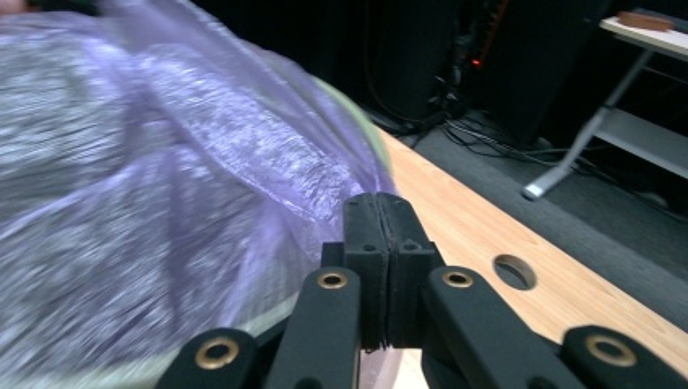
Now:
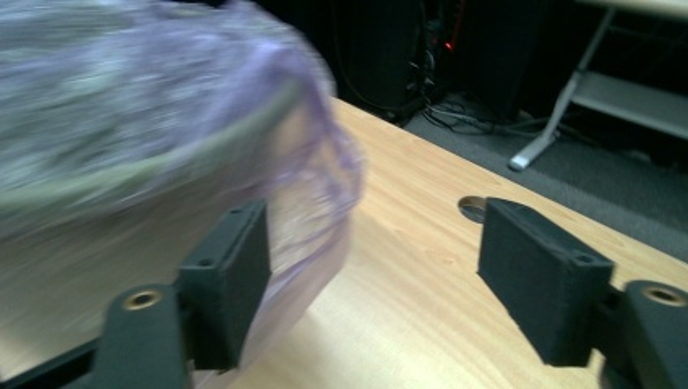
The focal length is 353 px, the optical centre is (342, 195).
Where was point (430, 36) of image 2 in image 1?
[459, 51]
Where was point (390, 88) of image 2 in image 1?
[413, 100]
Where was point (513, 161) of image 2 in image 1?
[527, 189]
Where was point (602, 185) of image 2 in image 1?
[614, 225]
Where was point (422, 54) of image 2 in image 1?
[449, 68]
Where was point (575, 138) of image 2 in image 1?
[591, 172]
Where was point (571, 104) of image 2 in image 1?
[594, 139]
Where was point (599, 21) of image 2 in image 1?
[634, 60]
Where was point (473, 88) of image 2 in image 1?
[495, 109]
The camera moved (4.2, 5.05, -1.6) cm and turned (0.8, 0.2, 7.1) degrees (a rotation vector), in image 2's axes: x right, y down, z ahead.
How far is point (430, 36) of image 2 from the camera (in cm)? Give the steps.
Match in image 1: (459, 51)
Lens distortion: small
Corrected for the turn = (459, 51) rotated by (-0.8, -0.2, -7.1) degrees = (439, 44)
Parallax in x = 439 - 430 = 9 px, too small to triangulate
Estimated depth ≈ 184.4 cm
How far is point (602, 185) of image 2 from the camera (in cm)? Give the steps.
Match in image 1: (614, 225)
Lens distortion: small
Corrected for the turn = (614, 225) rotated by (-0.8, -0.2, -7.1) degrees = (614, 196)
Parallax in x = 614 - 602 = 12 px
Pixels from centre = 614 - 342 = 272 px
Depth = (focal length * move right - pixels from centre * move ahead) / parallax = (353 * 4.2 - 272 * (-1.6)) / 12 = (1482.6 - (-435.2)) / 12 = 1917.8 / 12 = 159.8 cm
